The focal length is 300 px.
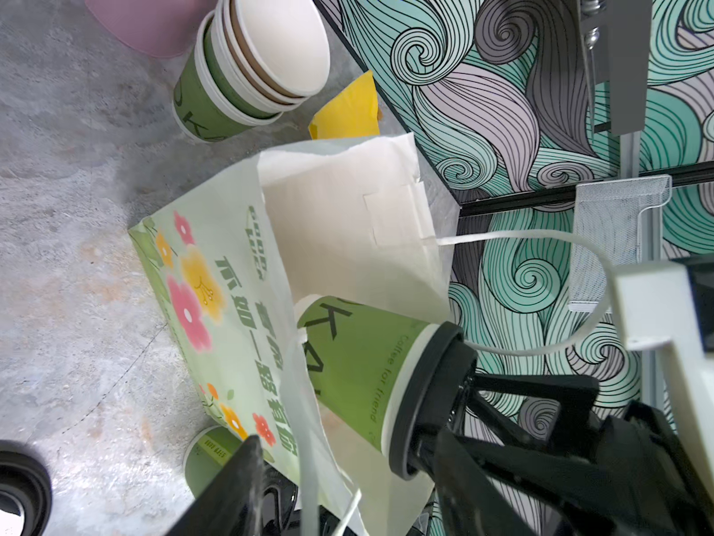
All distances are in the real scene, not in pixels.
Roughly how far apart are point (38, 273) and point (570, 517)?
38.4cm

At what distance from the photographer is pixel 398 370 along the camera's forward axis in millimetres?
167

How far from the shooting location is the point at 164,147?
32.1cm

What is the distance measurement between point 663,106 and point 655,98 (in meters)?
0.027

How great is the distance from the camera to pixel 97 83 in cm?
28.0

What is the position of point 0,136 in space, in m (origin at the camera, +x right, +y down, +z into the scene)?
(-0.283, -0.098, 0.233)

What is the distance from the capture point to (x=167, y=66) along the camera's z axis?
0.325 metres

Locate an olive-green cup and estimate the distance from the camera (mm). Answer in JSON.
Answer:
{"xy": [354, 367], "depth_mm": 183}

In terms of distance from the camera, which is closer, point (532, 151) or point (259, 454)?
point (259, 454)

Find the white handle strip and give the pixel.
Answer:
(310, 500)

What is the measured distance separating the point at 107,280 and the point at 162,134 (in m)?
0.153

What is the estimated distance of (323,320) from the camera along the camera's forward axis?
0.217m

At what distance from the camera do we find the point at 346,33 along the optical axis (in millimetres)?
571

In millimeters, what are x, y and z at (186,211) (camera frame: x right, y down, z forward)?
(-101, -31, 175)

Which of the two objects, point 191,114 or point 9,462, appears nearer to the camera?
point 9,462

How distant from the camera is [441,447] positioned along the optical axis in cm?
8.9

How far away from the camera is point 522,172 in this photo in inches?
31.51

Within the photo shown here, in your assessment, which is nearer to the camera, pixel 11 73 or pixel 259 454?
pixel 259 454

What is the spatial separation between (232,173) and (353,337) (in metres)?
0.117
